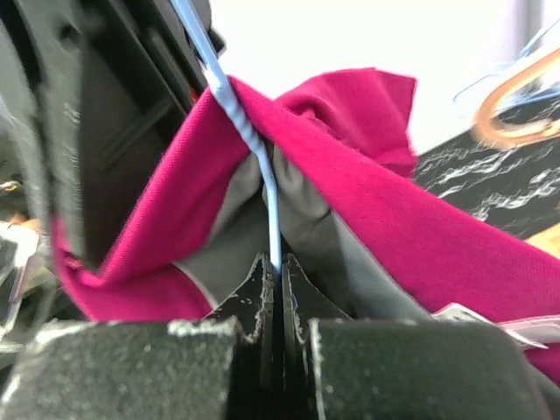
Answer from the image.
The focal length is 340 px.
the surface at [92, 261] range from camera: 0.110 m
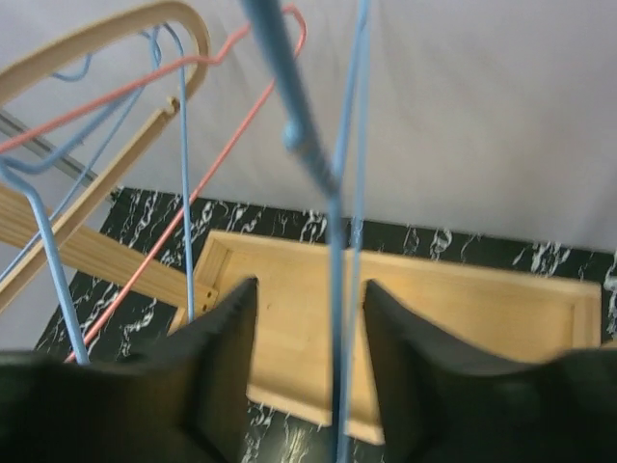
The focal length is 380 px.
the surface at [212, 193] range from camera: 0.746 m
